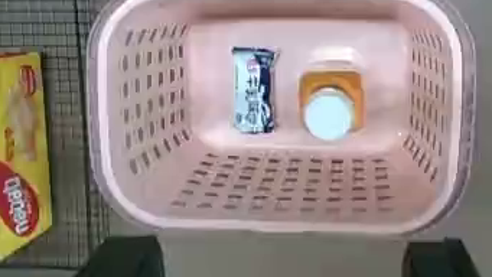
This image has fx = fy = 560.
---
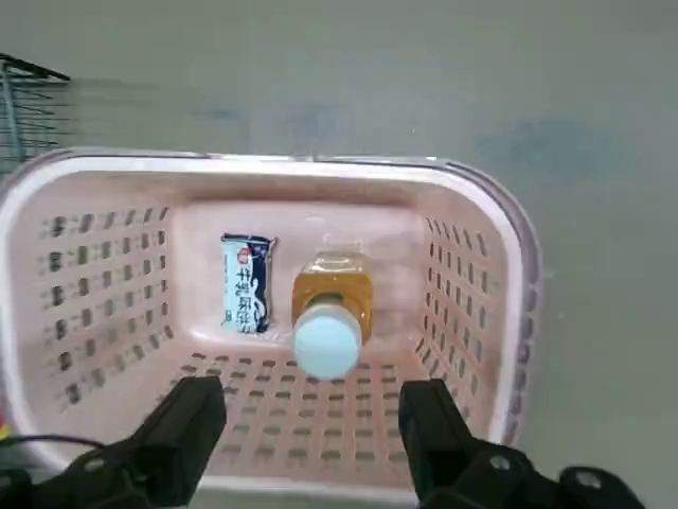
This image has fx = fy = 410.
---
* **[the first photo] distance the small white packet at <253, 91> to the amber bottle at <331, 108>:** 16.4 cm.
